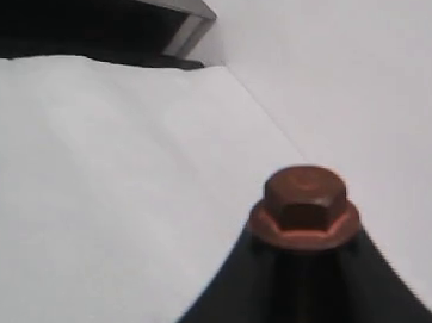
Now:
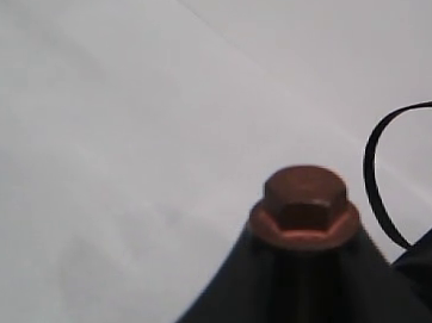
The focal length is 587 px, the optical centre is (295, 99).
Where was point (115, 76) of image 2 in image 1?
[201, 173]
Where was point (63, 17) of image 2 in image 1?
[166, 111]
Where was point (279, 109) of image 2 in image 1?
hidden
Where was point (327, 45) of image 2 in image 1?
[394, 174]
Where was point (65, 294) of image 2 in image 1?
out of view
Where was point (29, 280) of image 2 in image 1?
out of view
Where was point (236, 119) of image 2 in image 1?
hidden
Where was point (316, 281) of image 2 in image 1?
on the gripper
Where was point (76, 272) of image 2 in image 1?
out of view
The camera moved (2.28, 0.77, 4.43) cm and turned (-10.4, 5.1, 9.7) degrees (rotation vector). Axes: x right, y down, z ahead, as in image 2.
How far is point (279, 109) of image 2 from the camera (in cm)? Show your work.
Same point in image 1: hidden, so can't triangulate
Depth ≈ 70.1 cm
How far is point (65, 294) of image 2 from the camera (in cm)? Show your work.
Same point in image 1: out of view, so can't triangulate
Depth ≈ 32.3 cm
